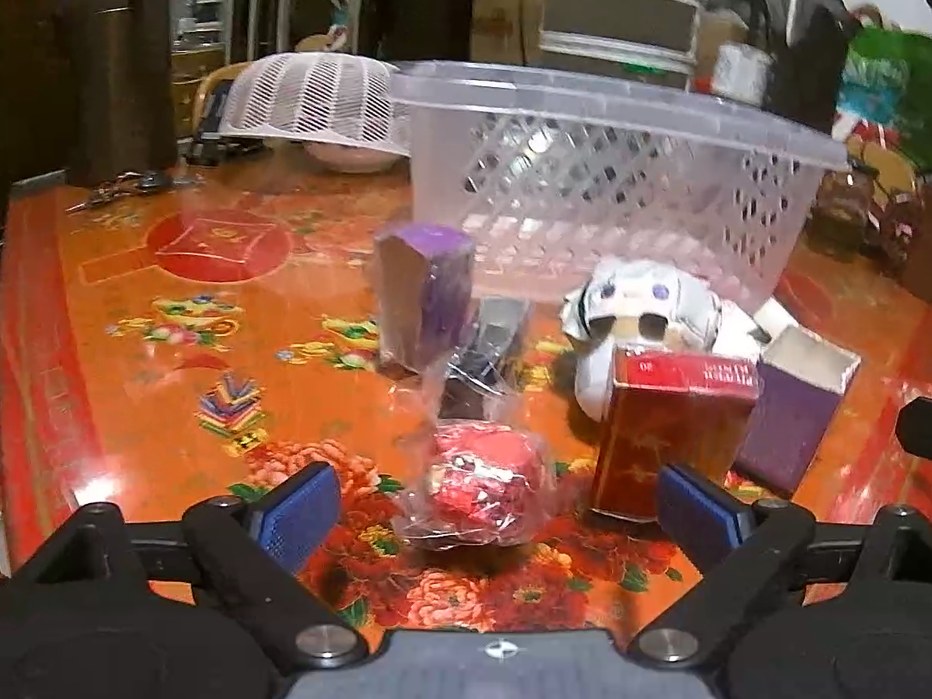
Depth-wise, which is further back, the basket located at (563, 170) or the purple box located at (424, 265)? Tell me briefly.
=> The basket, it's more distant.
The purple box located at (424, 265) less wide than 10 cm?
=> yes
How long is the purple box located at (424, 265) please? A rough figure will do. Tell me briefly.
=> I'd guess 7 cm.
